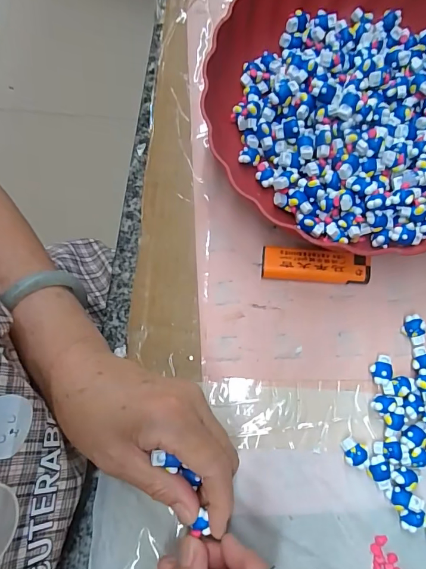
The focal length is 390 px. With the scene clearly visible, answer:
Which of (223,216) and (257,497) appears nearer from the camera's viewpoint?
(257,497)

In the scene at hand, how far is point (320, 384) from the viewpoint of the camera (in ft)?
0.899

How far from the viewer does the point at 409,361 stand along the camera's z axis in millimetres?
275

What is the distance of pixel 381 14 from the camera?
0.355 m

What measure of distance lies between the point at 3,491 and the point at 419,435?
0.255m

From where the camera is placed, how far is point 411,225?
281 mm

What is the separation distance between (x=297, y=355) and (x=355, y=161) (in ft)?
0.490

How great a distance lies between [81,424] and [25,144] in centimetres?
149.6

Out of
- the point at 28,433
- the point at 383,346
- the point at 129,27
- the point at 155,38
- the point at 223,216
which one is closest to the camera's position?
the point at 28,433

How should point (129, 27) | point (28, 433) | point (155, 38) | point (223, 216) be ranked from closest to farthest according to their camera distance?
point (28, 433) → point (223, 216) → point (155, 38) → point (129, 27)

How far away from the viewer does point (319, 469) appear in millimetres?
255

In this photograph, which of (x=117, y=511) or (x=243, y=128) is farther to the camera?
(x=243, y=128)

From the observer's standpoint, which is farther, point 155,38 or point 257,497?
point 155,38

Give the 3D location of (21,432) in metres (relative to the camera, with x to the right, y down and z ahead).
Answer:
(-0.101, 0.080, 0.208)

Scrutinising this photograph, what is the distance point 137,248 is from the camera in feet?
1.067

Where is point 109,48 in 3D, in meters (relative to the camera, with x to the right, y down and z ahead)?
(-0.374, -0.862, 1.600)

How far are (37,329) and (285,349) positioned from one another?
0.547 ft

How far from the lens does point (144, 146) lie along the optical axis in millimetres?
355

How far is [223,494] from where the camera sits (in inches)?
8.20

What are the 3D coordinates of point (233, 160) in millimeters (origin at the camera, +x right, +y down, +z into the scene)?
(18, -96, 327)

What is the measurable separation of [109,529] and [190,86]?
355 mm

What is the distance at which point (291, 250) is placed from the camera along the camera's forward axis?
294 millimetres

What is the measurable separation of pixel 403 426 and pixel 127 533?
200 mm
